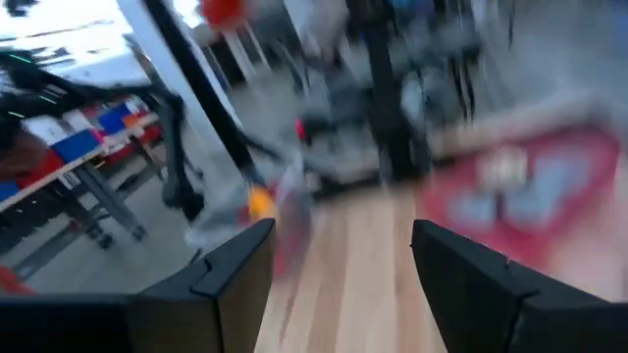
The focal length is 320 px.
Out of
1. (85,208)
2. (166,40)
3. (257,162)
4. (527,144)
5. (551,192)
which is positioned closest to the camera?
(551,192)

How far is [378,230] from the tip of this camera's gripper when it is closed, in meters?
0.52

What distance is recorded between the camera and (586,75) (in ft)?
7.62

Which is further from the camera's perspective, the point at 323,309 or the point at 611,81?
the point at 611,81

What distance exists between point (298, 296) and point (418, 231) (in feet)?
1.60

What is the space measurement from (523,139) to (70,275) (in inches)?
158.63

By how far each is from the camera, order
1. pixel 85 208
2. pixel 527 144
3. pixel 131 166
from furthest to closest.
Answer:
pixel 131 166, pixel 85 208, pixel 527 144

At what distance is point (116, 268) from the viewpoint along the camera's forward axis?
114.39 inches

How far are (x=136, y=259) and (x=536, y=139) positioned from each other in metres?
3.18

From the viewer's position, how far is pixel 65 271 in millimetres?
3305

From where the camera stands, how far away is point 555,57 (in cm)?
276.4

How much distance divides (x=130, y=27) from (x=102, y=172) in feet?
6.00

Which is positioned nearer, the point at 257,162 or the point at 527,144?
the point at 527,144

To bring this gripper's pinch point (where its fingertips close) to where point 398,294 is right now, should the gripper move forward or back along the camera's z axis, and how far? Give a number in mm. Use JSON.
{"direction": "forward", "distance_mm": 362}

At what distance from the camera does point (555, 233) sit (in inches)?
16.90

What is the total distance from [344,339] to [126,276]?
286.2 cm

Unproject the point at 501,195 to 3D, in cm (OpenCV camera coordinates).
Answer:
(30.0, 2.7, 50.9)

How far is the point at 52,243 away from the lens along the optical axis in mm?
3328

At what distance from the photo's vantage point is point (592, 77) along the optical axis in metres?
2.25

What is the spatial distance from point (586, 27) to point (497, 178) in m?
3.69

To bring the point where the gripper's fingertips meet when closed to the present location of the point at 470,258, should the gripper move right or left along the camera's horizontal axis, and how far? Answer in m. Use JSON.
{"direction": "right", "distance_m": 0.026}

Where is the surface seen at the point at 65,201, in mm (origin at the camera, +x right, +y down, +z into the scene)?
(-2486, 229, 3155)

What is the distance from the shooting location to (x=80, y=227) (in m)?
3.36

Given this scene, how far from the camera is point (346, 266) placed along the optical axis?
564mm

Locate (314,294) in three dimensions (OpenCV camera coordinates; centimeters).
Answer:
(0.0, 19.7, 54.0)

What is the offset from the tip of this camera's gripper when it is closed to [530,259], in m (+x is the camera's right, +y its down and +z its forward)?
(0.279, 0.090, 0.315)

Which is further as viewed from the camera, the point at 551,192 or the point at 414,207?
the point at 414,207
